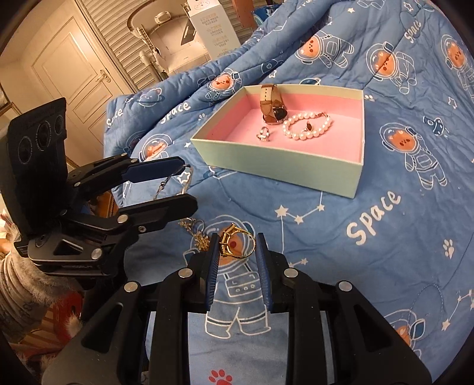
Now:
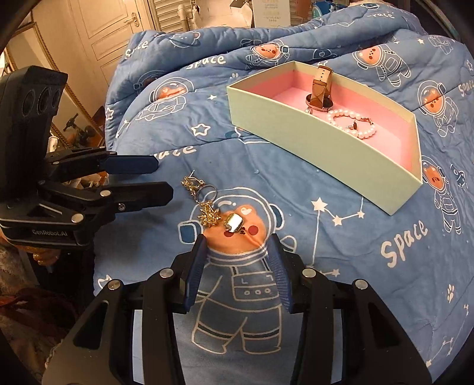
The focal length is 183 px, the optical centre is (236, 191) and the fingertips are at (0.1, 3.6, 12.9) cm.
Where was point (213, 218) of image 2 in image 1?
[204, 244]
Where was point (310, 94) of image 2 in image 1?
[263, 114]
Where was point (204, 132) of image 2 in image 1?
[187, 179]
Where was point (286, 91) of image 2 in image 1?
[246, 115]
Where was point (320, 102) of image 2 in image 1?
[273, 118]
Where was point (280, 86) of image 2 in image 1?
[239, 114]
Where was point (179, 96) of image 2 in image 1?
[162, 152]
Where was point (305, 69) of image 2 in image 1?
[256, 90]
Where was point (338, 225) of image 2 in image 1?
[300, 222]
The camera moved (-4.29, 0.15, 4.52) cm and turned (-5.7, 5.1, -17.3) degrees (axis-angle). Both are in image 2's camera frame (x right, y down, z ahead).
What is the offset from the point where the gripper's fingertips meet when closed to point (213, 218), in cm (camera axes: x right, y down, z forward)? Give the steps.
Same point in image 1: (204, 244)
Lens distortion: small
Without the rotation = (204, 244) rotated by (5.7, -5.1, 17.3) degrees = (176, 212)
Shift in x = 176 - 213 = -37 px
Pixels from centre = 176 - 236 = -60 px
Depth = (focal length · move right - pixels from centre · move ahead) / shift = (183 · (-4.29) - (-60) · 4.52) / (-37) = (-785.07 - (-271.2)) / (-37) = -513.87 / (-37) = 13.9 cm
Right of the camera = (x - centre x) · depth / focal length = (213 - 236) · 13.9 / 183 = -1.7 cm
Down from the camera = (y - centre y) · depth / focal length = (218 - 191) · 13.9 / 183 = 2.1 cm
From the fingertips = (right, down, depth) - fingertips = (-1.7, 2.1, 13.9) - (0.1, 3.6, 12.9) = (-1.8, -1.5, 1.0) cm
If I closed now, would that point be between the fingertips? maybe
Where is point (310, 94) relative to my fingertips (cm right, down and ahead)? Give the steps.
Same point in image 1: (263, 114)
Lens distortion: too large to triangulate
Depth by eye ≈ 22.5 cm
Right of the camera ≈ 10.9 cm
Down from the camera ≈ -14.2 cm
From the fingertips = (right, down, depth) - fingertips = (10.9, -14.2, 22.5) - (0.1, 3.6, 12.9) = (10.8, -17.8, 9.6) cm
If I closed now, would that point be between the fingertips? no
